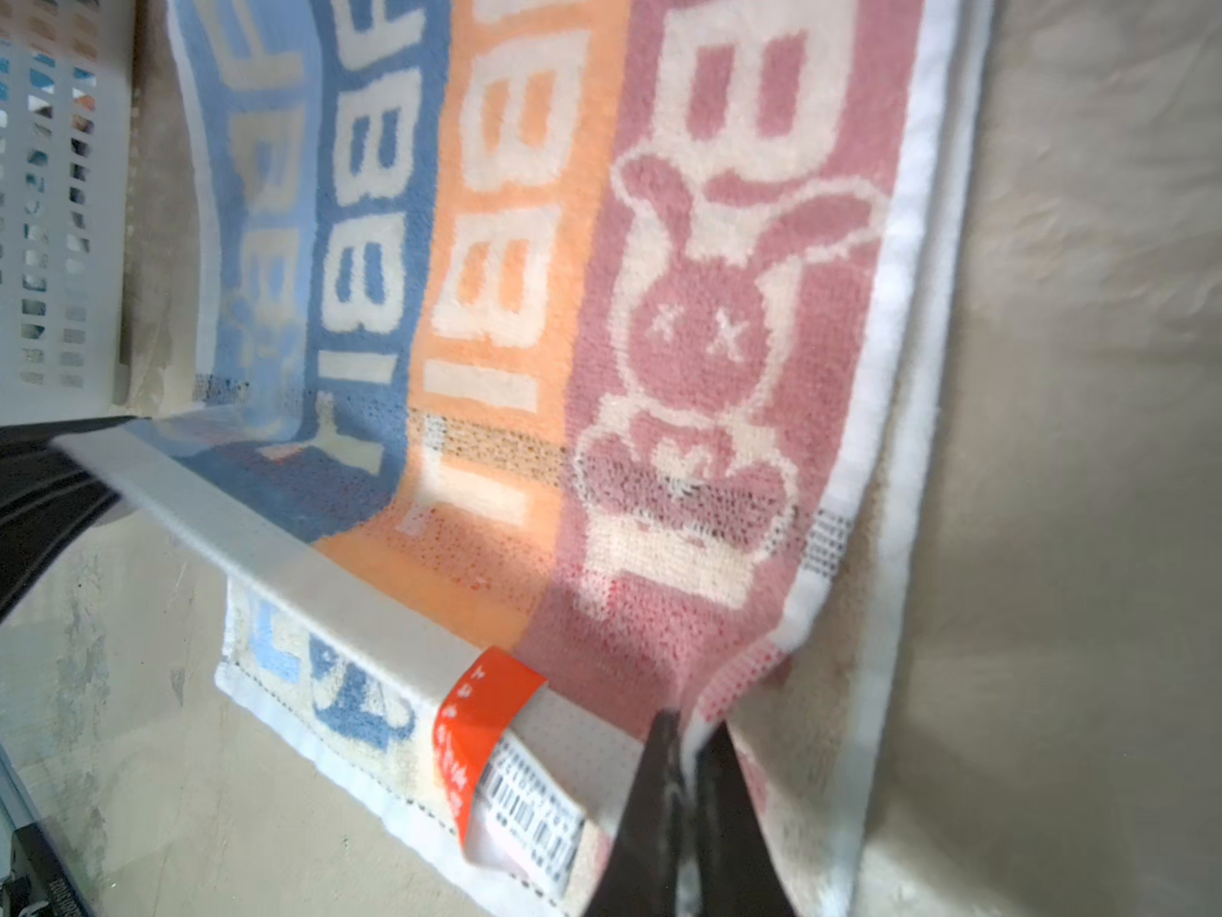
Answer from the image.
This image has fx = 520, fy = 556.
Query: If the robot picked up the towel at (560, 326), which way would it have to carry it in the image to reach the orange tag at (499, 682), down or up? Answer in JSON.
Result: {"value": "down"}
Query: Where the orange tag at (499, 682) currently is, that's where the barcode tag at (525, 807) should go; what's the move in the camera's left/right, up/down and forward/back directions? (Unit: cm) Use signs: + is left and up and forward. Answer in JSON.
Result: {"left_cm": 0.9, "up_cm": 1.6, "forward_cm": 1.3}
